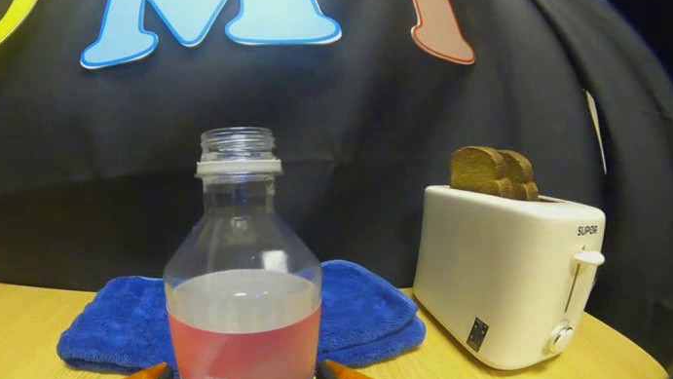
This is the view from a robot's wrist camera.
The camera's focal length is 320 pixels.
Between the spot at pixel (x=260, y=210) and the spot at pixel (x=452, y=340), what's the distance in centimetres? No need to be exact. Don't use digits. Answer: Twenty-nine centimetres
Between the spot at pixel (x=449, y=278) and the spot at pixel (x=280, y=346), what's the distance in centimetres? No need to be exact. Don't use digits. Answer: Twenty-seven centimetres
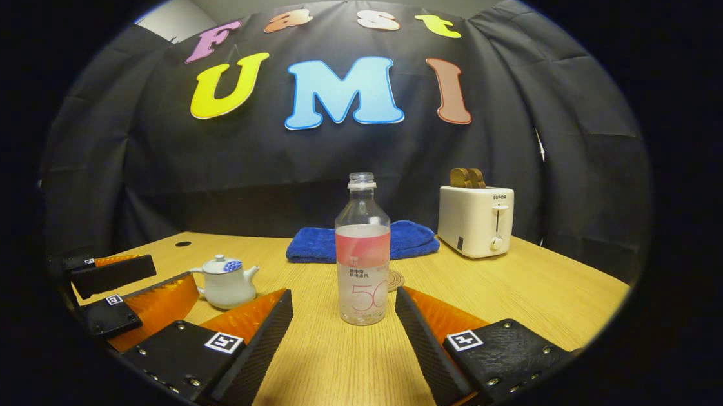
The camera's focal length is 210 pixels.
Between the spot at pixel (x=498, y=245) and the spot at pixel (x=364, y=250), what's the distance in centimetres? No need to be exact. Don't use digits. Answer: Thirty-three centimetres
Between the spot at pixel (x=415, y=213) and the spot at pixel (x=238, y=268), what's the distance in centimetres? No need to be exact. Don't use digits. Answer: Fifty-one centimetres
